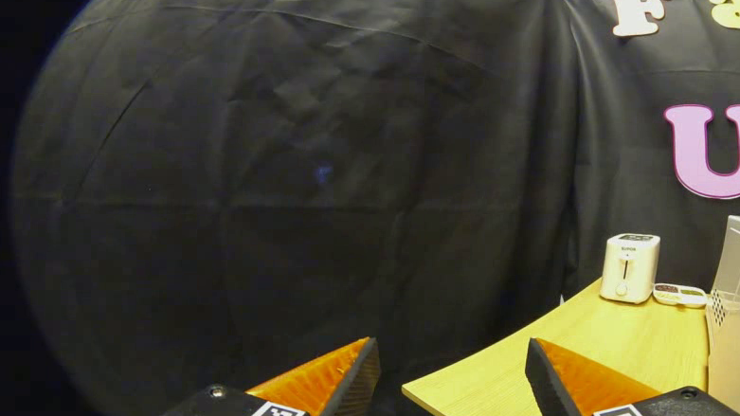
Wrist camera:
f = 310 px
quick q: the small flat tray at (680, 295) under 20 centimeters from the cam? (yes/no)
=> No.
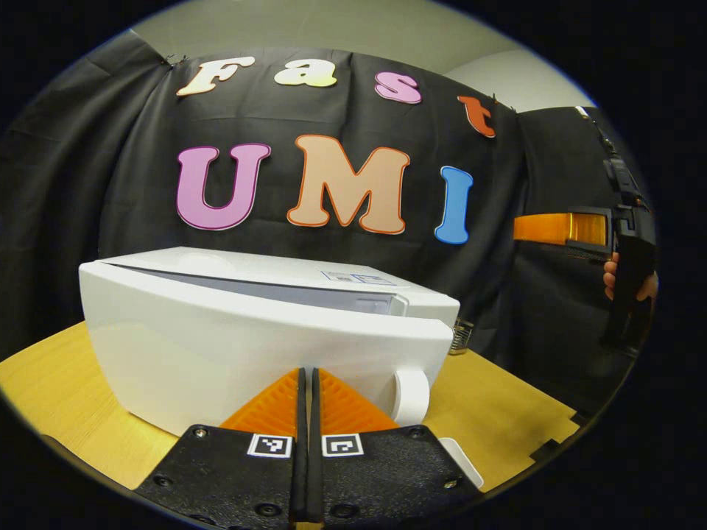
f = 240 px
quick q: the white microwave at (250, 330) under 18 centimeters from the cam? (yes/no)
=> Yes.
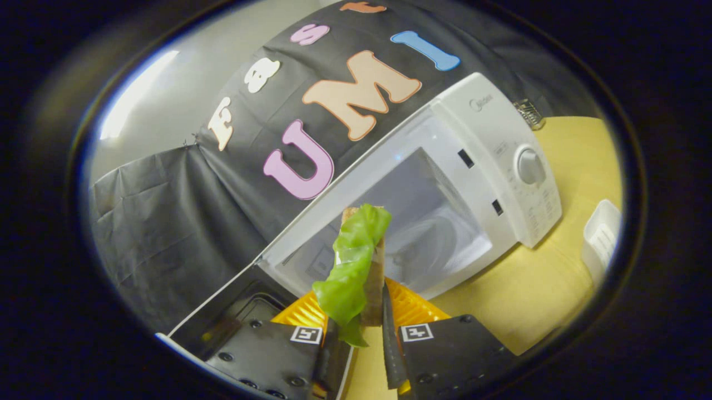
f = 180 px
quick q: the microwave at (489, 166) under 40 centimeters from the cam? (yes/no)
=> Yes.
